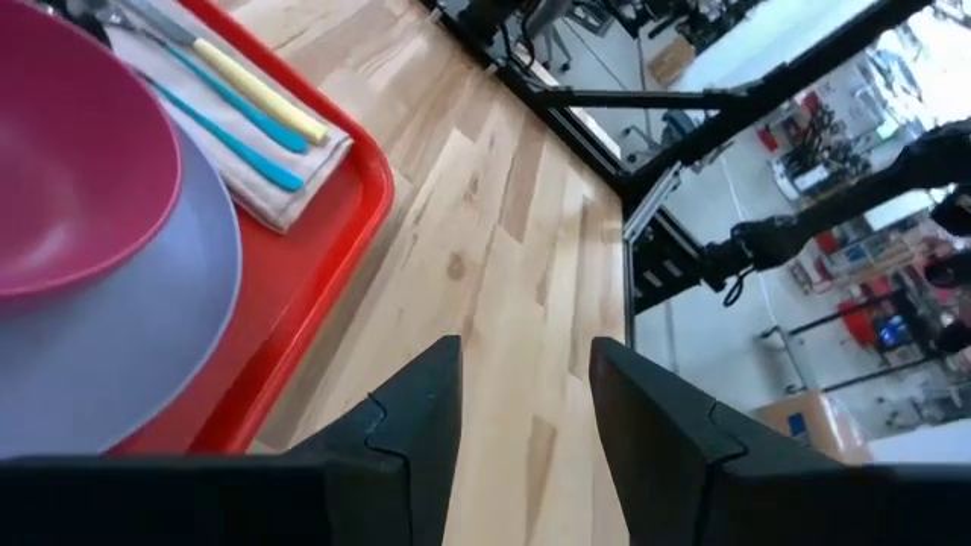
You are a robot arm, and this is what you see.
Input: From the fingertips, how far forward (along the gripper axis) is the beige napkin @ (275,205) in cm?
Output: 24.3 centimetres.
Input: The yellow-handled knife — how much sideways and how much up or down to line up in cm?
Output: 19.8 centimetres to the left, then 6.6 centimetres up.
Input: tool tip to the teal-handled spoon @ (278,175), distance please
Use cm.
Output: 30.9 centimetres.
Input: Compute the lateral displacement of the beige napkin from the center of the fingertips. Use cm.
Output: 16.1 centimetres to the left.
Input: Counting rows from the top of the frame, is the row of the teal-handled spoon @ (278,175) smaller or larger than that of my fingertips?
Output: Smaller.
